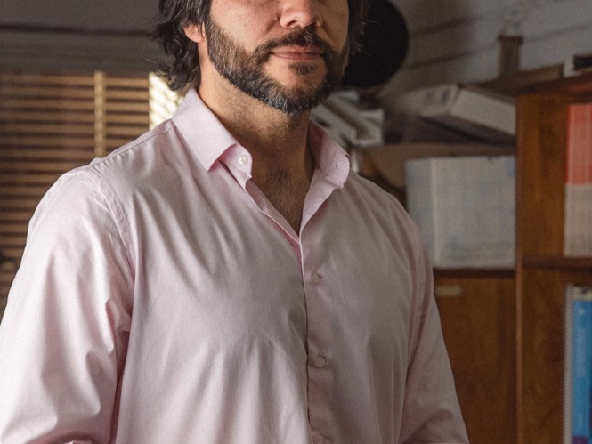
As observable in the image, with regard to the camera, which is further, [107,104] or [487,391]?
[107,104]

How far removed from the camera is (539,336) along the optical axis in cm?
339

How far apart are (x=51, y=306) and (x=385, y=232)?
539mm

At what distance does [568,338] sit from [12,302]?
6.21ft

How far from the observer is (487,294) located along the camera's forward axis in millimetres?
3694

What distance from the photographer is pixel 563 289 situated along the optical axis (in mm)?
3422

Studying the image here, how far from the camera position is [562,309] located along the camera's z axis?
135 inches

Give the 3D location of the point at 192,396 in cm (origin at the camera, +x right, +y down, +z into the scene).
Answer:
(-12, 21, 175)

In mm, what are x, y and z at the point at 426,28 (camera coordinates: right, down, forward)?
(419, -622, 4661)

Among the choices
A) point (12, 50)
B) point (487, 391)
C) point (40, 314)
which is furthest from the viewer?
point (12, 50)

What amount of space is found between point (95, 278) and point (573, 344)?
1847 mm

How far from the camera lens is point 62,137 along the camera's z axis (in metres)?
5.54

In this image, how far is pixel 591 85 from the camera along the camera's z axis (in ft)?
10.6

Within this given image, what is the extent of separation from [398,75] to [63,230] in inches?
126

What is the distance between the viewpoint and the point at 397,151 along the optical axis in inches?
151

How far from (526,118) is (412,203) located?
479 mm

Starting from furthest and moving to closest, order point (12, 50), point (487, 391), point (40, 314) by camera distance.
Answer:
point (12, 50) → point (487, 391) → point (40, 314)

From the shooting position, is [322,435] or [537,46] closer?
[322,435]

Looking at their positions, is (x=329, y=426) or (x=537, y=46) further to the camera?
(x=537, y=46)

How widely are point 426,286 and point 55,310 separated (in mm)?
605

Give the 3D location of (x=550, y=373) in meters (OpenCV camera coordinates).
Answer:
(0.60, 0.36, 3.40)

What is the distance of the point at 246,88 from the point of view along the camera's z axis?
1.92 metres

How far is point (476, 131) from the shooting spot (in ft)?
12.6
